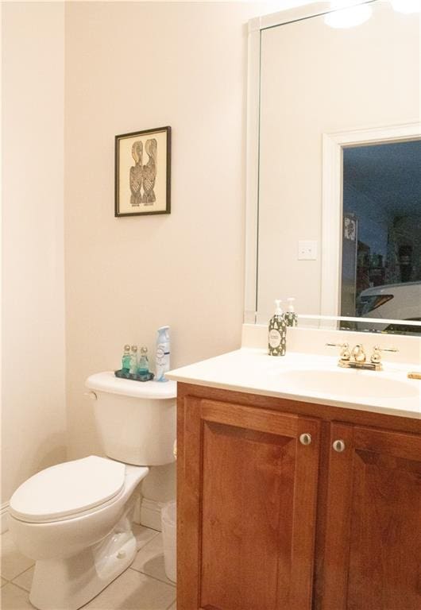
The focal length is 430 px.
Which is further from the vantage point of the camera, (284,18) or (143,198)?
(143,198)

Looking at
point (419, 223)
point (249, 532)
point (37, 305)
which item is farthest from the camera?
point (37, 305)

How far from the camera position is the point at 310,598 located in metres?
1.06

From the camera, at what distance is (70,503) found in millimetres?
1352

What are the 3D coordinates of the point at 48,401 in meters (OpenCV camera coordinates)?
(-0.79, 0.47, 2.09)

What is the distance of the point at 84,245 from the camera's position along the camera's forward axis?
2070 millimetres

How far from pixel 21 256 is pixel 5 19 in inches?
38.8

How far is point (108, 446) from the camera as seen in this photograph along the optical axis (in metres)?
1.73

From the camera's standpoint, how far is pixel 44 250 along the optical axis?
2033mm

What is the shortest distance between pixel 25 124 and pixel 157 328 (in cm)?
109

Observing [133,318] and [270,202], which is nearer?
[270,202]

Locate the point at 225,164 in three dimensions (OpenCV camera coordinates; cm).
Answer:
(6, -55, 168)

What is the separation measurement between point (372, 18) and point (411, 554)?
159cm

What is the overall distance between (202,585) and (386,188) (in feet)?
4.42

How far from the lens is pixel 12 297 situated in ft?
6.20

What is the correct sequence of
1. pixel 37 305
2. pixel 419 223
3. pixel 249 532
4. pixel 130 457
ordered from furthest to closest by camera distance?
pixel 37 305 → pixel 130 457 → pixel 419 223 → pixel 249 532

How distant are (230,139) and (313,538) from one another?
1374 millimetres

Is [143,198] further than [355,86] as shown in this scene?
Yes

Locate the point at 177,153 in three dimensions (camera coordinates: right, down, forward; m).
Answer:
(-0.14, -0.63, 1.79)

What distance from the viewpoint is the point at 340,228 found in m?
1.52

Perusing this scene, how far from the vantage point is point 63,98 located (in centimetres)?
209

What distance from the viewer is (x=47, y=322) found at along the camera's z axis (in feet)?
6.77

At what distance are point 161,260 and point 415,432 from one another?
4.01 feet
